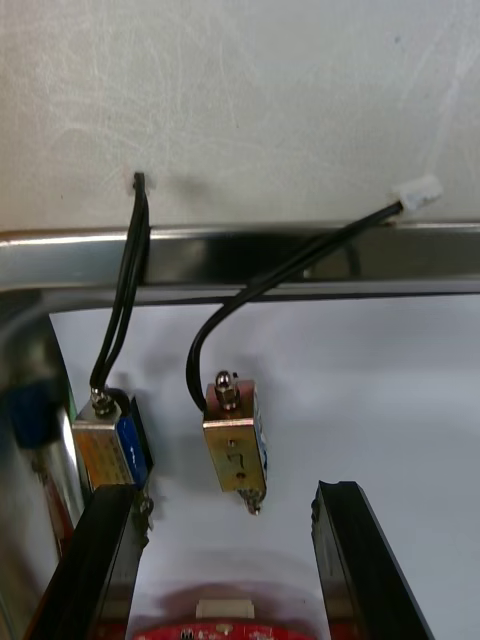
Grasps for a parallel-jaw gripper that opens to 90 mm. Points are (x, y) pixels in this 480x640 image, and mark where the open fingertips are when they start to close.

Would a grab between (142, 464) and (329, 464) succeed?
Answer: No

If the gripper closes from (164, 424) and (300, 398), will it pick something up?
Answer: Yes

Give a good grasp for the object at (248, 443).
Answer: [[177, 454], [296, 440]]

